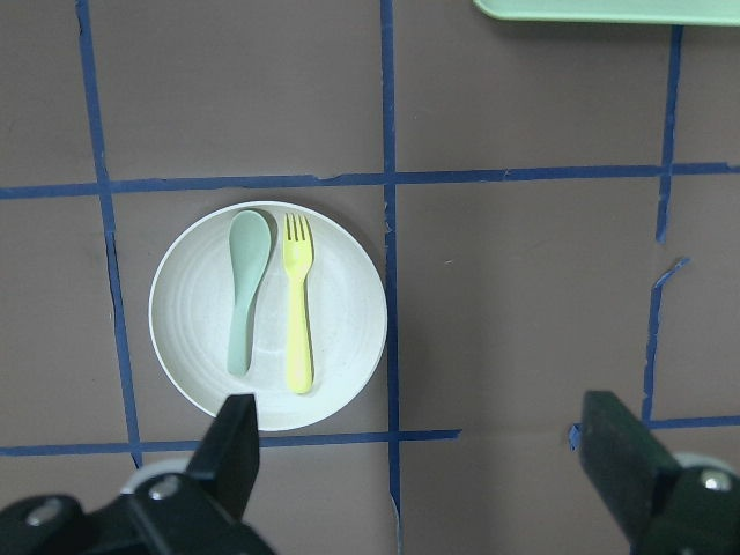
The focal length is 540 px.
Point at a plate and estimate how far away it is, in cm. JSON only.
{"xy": [341, 330], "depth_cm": 48.1}
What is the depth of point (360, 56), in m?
0.436
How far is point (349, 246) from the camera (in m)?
0.466
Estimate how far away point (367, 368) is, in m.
0.476
